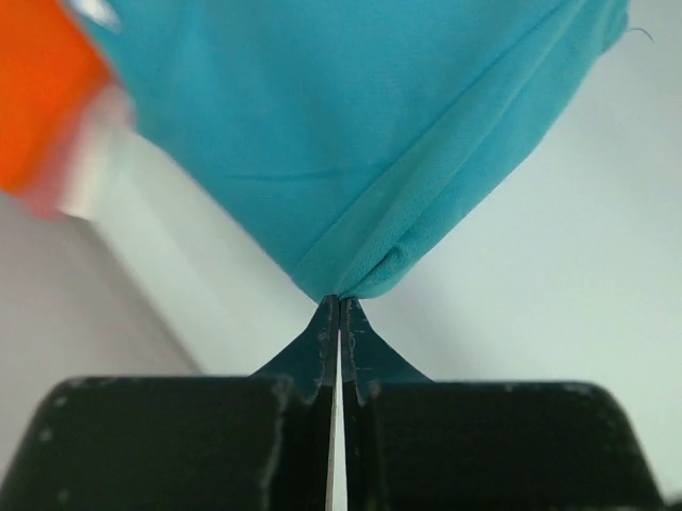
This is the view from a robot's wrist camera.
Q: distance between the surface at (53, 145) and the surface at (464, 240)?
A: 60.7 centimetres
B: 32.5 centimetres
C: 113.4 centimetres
B
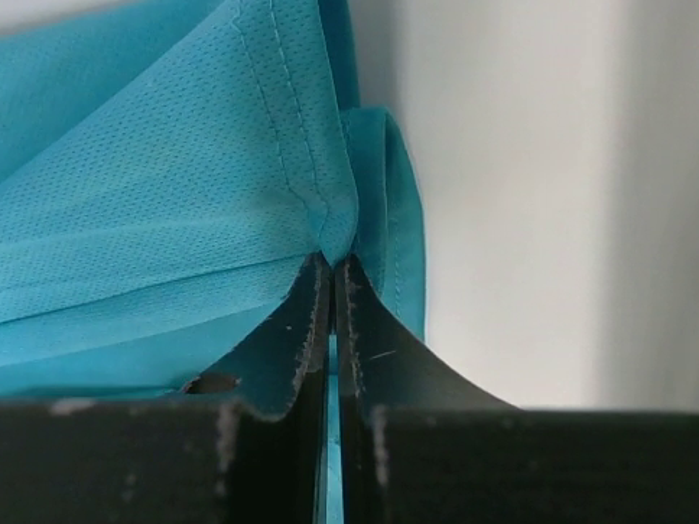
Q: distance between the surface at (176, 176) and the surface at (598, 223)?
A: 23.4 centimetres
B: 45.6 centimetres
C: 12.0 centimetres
C
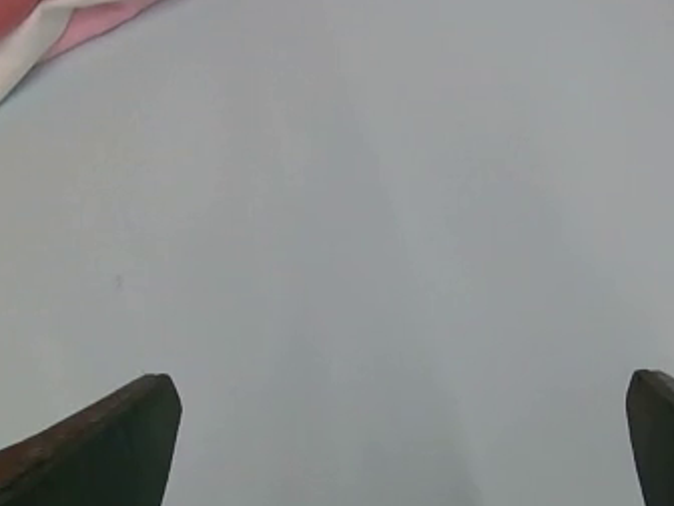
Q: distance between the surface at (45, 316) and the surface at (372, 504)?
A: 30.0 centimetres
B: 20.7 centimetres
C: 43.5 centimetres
B
